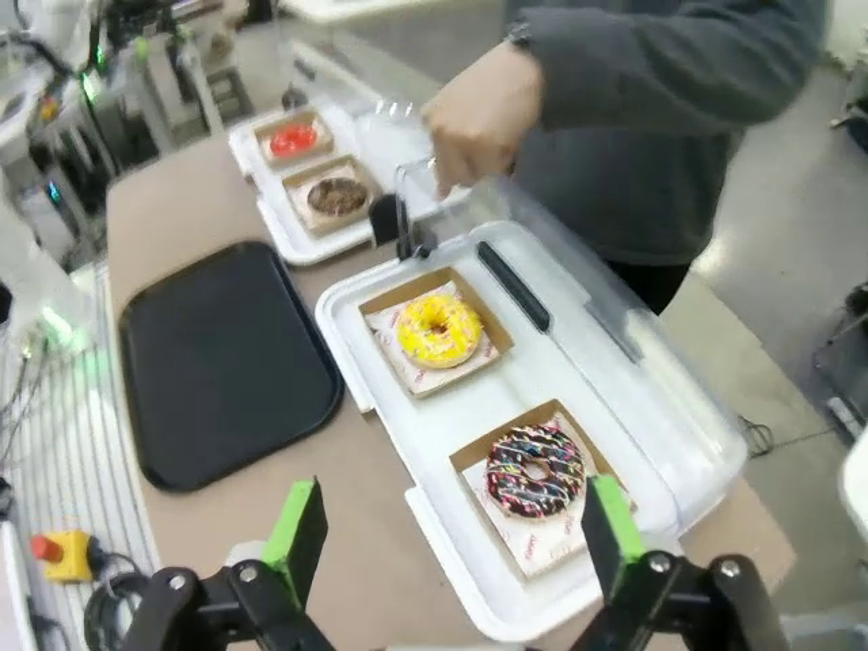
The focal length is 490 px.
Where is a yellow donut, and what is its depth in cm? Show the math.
Location: (438, 326)
Endpoints: (398, 331), (482, 331)
Span in the image = 482 − 398 = 84 px
Physical span ≈ 9.2 cm
Depth = focal length × physical span / span in the image = 490 × 9.2 / 84 = 53.7 cm
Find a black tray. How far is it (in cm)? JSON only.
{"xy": [231, 372], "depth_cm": 56.2}
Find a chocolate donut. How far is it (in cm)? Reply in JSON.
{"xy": [540, 446], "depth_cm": 44.2}
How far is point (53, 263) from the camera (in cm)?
71.3
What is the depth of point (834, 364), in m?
1.39
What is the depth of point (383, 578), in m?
0.42
